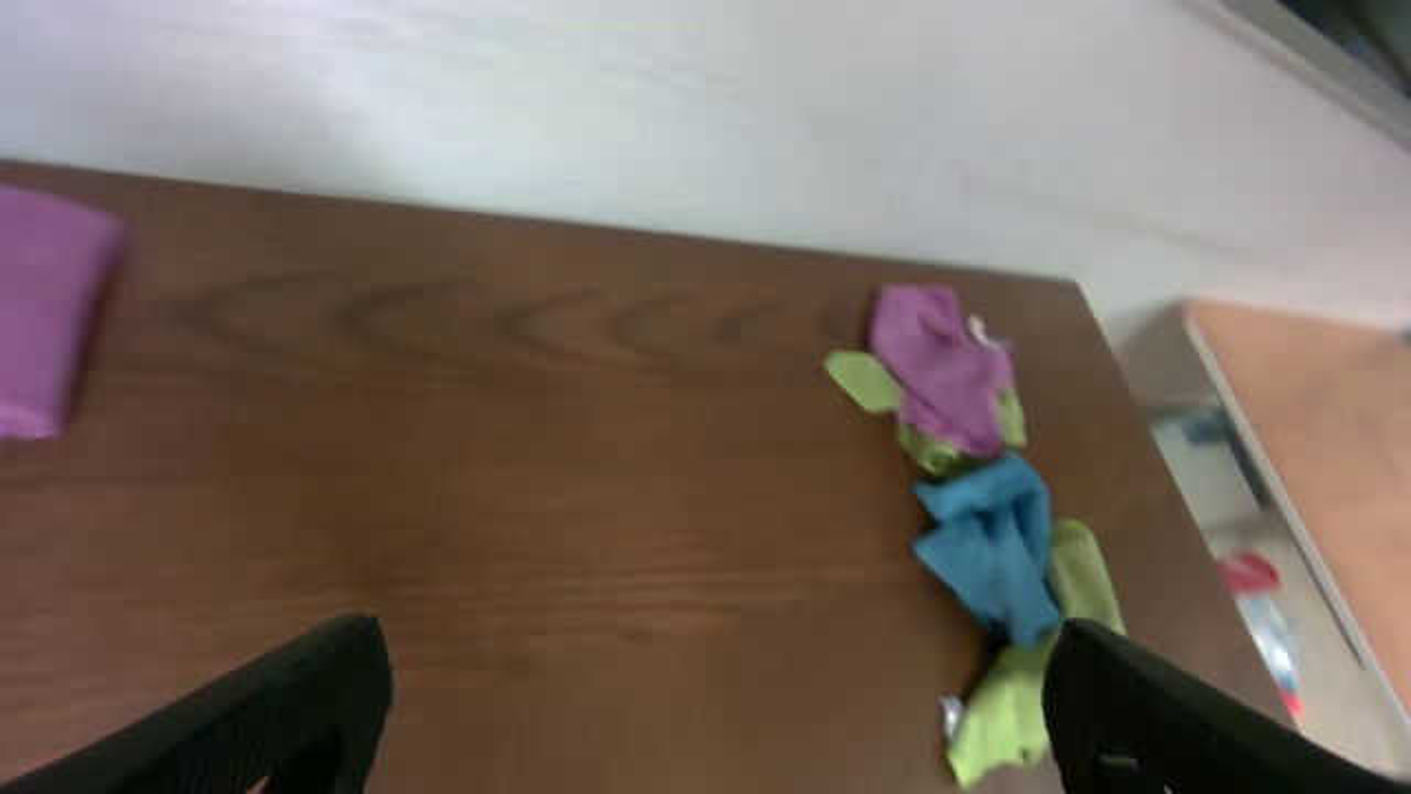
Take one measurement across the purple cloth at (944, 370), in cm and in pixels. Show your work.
True size ≈ 11.9 cm
Opposite edges: (887, 368), (1010, 374)
Size in pixels = √((1010 − 887)² + (374 − 368)²) = 123 px
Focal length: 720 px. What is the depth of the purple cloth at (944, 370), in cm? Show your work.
Depth = focal length × true size / size in pixels = 720 × 11.9 / 123 = 69.7 cm
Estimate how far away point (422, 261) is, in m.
0.54
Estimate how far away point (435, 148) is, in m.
0.54
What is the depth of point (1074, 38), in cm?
61.1
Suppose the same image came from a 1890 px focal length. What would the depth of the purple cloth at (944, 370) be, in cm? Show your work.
Depth = focal length × true size / size in pixels = 1890 × 11.9 / 123 = 182.9 cm
